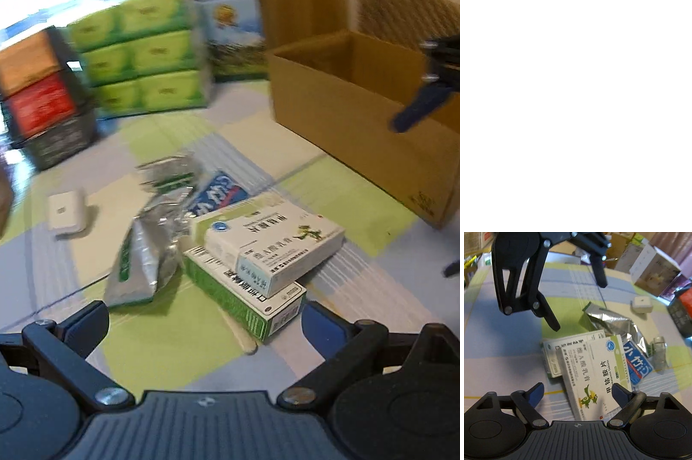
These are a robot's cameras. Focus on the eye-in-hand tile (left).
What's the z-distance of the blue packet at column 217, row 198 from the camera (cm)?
37.5
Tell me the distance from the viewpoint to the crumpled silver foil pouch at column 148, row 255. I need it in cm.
33.8
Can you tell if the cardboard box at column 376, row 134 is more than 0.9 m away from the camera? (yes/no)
no
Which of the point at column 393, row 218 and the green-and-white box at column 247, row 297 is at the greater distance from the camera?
point at column 393, row 218
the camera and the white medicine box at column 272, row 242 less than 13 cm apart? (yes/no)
no
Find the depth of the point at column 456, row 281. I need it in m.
0.291
